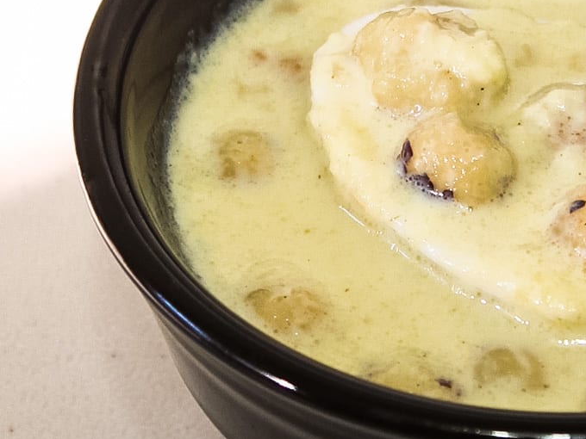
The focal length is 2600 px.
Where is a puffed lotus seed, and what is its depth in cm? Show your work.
Pixel: (428, 59)
Opposite edges: (354, 51), (506, 71)
Size in pixels = √((506 − 354)² + (71 − 51)²) = 153 px
Real size ≈ 1.8 cm
Distance = focal length × real size / size in pixels = 2600 × 1.8 / 153 = 30.6 cm
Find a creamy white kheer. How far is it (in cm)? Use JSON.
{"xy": [546, 152], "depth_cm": 30.6}
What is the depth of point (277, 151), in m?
0.315
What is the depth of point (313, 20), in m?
0.338
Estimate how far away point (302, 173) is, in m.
0.312
